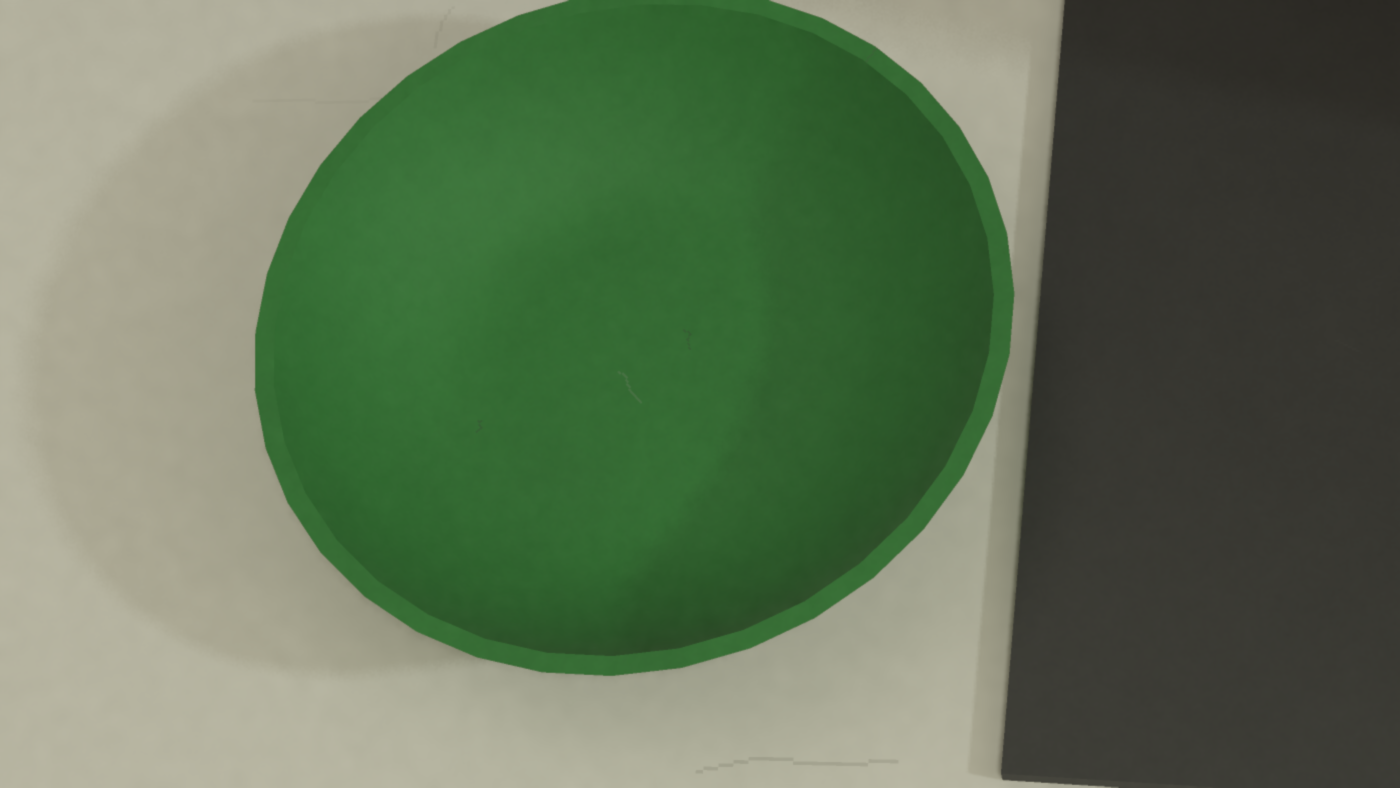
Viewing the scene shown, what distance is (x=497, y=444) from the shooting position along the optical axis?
46.5cm

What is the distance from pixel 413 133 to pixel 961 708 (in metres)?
0.125

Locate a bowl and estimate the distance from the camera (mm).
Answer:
[633, 333], 470 mm

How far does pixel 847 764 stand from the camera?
43.8cm

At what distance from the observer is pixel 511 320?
47.5 cm

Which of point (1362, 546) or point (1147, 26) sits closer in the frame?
point (1362, 546)

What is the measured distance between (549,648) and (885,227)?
0.285ft

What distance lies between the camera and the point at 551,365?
470 mm

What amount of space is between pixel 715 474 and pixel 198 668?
0.085 meters

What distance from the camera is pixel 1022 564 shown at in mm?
444

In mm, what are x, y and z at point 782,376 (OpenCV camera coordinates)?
(13, -3, 463)

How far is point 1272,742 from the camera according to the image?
426mm

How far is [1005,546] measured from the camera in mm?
449

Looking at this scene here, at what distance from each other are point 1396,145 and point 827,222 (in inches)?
3.48

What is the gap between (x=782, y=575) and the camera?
1.444 ft

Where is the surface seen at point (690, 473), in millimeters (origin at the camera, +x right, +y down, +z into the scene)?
(-1, 12, 458)

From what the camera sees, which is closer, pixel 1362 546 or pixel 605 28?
pixel 1362 546
